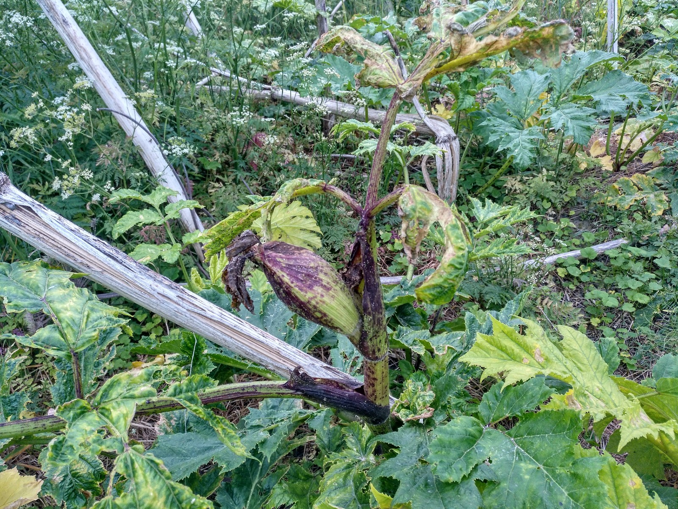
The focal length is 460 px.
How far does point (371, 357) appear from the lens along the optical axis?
1.12 m

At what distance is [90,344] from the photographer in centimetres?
107

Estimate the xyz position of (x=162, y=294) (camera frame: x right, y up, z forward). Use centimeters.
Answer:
(-55, -12, 142)

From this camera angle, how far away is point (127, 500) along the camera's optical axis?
2.75 feet

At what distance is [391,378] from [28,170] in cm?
247

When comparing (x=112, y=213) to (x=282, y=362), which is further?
(x=112, y=213)

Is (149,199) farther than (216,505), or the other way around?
(149,199)

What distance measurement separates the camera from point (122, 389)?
937 millimetres

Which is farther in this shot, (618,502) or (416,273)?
(416,273)

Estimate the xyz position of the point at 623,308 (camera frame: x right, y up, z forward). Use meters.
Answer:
(1.41, -0.27, 2.28)

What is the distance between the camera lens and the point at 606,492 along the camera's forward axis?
38.5 inches

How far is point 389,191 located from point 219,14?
2217 millimetres

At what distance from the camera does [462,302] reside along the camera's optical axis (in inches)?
95.3

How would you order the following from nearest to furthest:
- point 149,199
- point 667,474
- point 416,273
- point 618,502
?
1. point 618,502
2. point 667,474
3. point 149,199
4. point 416,273

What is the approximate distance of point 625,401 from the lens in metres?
1.20

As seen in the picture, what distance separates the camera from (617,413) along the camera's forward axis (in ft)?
3.81

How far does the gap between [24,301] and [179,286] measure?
1.39 ft

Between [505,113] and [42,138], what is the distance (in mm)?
2800

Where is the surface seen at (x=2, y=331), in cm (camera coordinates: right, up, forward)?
(-167, -38, 229)

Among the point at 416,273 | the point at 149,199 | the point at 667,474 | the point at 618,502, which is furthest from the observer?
the point at 416,273

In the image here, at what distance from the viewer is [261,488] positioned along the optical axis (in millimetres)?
1417

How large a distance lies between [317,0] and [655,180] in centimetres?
270

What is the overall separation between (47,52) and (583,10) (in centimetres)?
433
